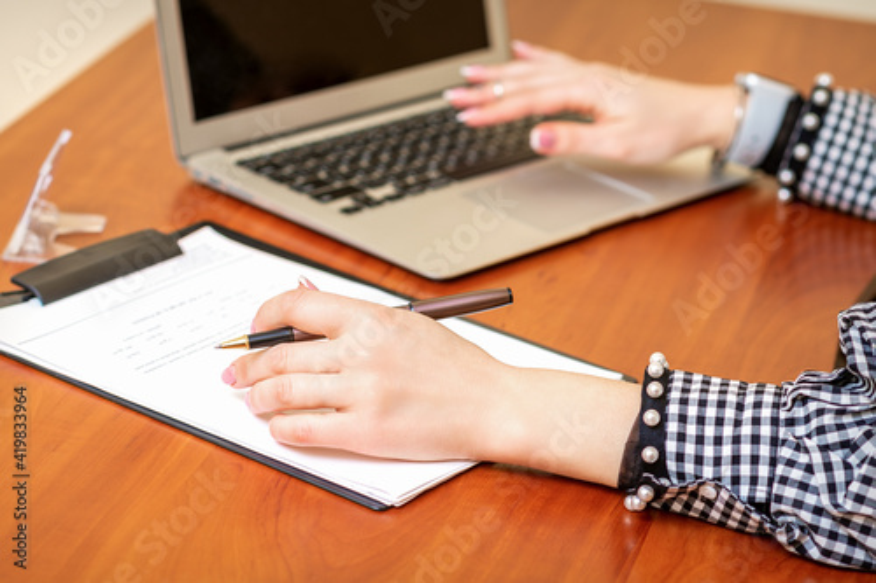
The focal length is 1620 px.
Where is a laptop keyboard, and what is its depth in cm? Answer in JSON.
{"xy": [396, 158], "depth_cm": 101.1}
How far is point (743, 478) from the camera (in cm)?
77.0
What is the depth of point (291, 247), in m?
0.935
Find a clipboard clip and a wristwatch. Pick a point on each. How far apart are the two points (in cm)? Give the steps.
Clipboard clip: at (91, 266), depth ≈ 86.3 cm
Wristwatch: at (757, 119), depth ≈ 105.2 cm
Gap in the image plane ≈ 40.3 cm
Depth gap = 105.2 − 86.3 = 18.9 cm
Distance = √(gap in the image plane² + depth gap²) = √(40.3² + 18.9²) = 44.5 cm
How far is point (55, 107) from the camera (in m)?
1.068
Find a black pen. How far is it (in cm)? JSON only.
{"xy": [419, 305], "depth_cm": 81.6}
